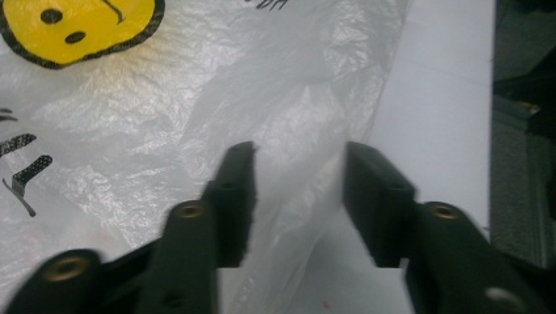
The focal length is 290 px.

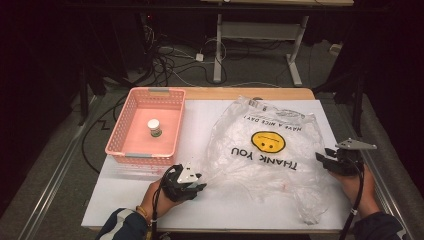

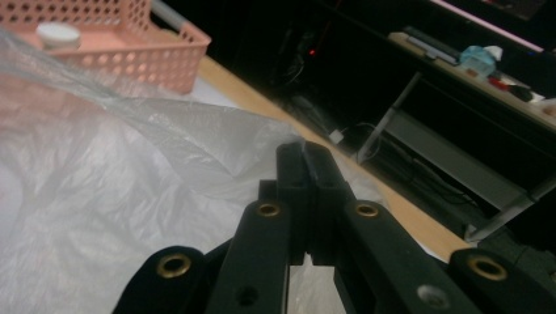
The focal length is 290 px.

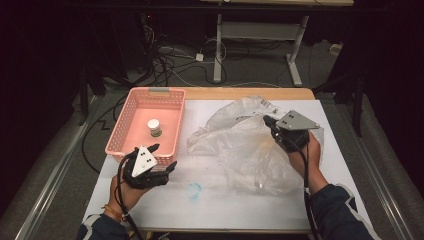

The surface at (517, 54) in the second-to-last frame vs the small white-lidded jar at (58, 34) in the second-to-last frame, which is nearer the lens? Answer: The small white-lidded jar at (58, 34) in the second-to-last frame
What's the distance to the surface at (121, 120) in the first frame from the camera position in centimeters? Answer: Roughly 14.9 cm
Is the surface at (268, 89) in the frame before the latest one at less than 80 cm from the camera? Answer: Nope
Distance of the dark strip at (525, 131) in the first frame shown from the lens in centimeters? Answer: Roughly 115.1 cm
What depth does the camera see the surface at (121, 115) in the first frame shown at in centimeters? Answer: Roughly 15.0 cm
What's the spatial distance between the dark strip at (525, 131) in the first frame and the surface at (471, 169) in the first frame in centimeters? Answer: Roughly 135.0 cm
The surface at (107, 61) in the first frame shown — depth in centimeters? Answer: Roughly 17.0 cm
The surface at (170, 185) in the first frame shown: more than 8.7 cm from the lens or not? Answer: Yep
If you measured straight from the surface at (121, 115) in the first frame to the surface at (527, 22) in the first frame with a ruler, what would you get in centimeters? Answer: Roughly 203.4 cm
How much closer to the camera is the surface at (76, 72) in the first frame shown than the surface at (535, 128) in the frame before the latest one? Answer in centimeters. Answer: 64.5 cm
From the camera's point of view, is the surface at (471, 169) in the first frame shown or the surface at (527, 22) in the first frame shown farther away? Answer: The surface at (527, 22) in the first frame shown
